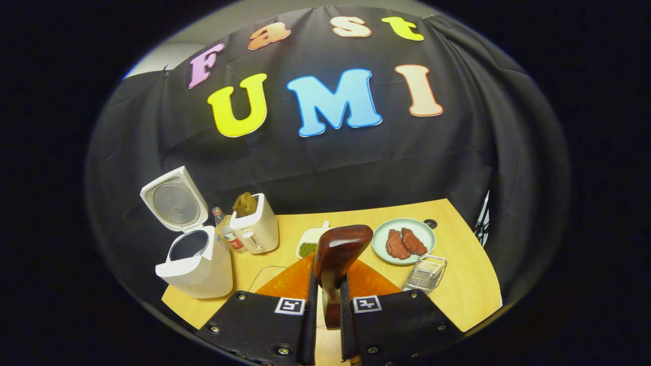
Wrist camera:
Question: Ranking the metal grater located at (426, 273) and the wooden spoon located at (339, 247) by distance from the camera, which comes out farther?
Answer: metal grater

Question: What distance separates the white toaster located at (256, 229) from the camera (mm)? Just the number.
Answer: 470

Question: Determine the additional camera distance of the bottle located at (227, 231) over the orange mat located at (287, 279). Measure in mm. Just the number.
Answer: 391

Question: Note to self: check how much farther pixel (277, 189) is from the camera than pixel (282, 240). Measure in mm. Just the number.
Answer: 199

